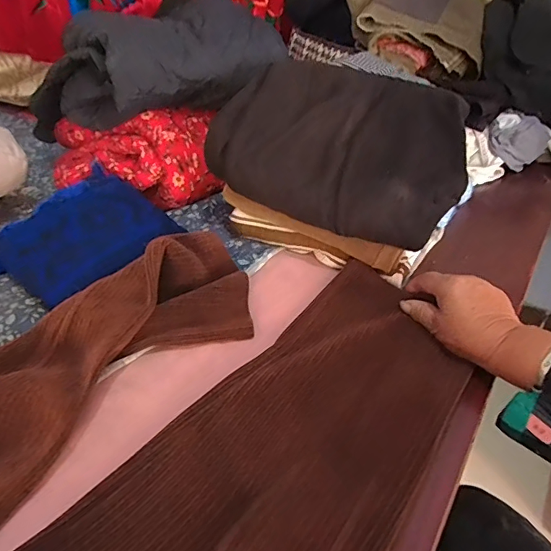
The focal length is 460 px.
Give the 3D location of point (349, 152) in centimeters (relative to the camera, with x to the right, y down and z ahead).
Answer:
(7.9, -13.2, 49.5)

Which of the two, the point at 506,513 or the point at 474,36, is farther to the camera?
the point at 474,36

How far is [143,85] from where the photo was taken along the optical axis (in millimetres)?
575

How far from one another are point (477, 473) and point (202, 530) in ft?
2.935

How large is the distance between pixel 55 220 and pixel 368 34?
0.698 metres

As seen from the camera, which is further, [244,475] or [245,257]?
[245,257]

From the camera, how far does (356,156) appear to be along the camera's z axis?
49.2 cm

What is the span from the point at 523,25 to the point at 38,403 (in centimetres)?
98.8

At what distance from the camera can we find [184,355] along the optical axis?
0.447 m

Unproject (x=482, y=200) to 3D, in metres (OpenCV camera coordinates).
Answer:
(0.326, -0.117, 0.728)

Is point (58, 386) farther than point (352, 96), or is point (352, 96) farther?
point (352, 96)

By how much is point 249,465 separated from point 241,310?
6.64 inches

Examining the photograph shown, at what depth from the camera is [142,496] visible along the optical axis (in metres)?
0.328

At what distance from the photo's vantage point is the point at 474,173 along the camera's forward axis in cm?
76.1

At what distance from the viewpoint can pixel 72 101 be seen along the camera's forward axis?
0.635m

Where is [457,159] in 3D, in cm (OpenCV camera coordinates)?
(19.0, -12.1, 48.2)

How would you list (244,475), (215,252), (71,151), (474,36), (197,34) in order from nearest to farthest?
(244,475), (215,252), (197,34), (71,151), (474,36)

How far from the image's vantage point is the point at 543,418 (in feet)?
1.205

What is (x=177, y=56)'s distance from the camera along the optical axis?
23.26 inches

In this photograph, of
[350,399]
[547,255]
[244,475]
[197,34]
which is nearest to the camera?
[244,475]

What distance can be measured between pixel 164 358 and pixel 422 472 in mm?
248

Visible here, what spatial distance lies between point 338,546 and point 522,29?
0.933 meters

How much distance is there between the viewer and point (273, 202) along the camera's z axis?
51.9 centimetres
